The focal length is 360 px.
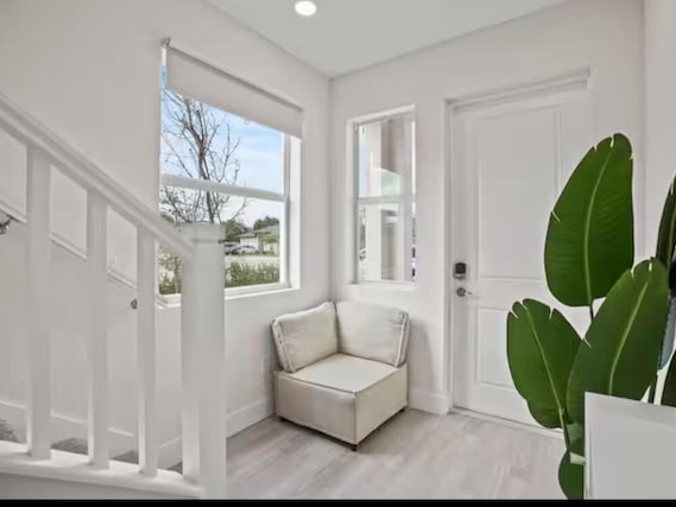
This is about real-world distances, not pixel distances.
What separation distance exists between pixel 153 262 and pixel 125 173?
108 cm

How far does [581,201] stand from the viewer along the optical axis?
97 centimetres

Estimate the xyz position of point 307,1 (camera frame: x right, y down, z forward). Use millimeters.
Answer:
(-189, -1578, 2268)

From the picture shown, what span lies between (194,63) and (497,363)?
112 inches

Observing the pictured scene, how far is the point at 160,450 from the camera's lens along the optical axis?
79.8 inches

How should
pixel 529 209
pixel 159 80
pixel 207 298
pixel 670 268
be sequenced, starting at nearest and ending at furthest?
1. pixel 670 268
2. pixel 207 298
3. pixel 159 80
4. pixel 529 209

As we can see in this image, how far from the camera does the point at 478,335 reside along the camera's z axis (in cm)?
268

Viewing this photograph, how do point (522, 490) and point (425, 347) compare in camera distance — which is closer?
point (522, 490)

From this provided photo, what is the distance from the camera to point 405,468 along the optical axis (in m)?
2.01

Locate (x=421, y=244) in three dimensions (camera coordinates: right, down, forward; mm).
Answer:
(660, -75, 2812)

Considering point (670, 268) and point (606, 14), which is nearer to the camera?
point (670, 268)

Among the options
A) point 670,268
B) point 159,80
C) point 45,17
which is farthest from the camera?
point 159,80

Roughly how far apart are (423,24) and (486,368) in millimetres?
2500

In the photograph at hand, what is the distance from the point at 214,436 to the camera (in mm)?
1183

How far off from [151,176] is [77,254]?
23.4 inches

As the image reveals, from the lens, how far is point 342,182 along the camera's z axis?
320 cm

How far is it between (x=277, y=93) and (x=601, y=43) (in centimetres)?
216

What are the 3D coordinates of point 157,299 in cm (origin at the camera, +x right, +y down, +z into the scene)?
(-100, 26, 205)

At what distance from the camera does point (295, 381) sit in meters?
2.46

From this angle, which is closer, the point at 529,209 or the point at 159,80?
the point at 159,80

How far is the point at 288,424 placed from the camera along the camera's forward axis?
2558 millimetres

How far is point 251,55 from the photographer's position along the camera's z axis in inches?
101

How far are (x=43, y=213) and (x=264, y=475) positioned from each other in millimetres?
1708
